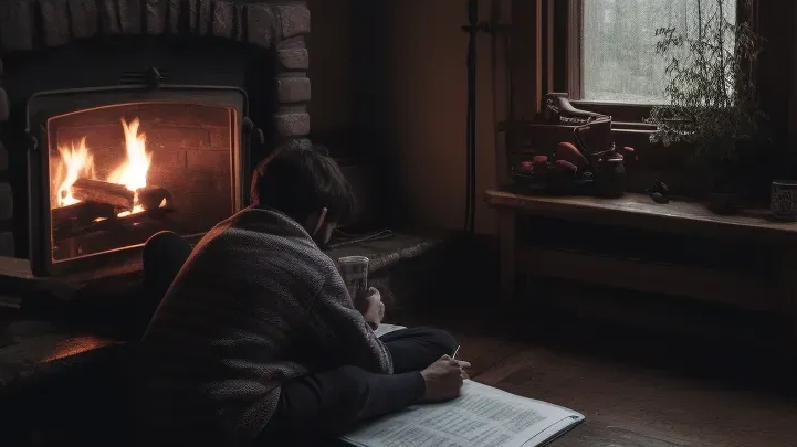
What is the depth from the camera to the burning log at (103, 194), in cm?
295.9
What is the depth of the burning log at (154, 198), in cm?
312.9
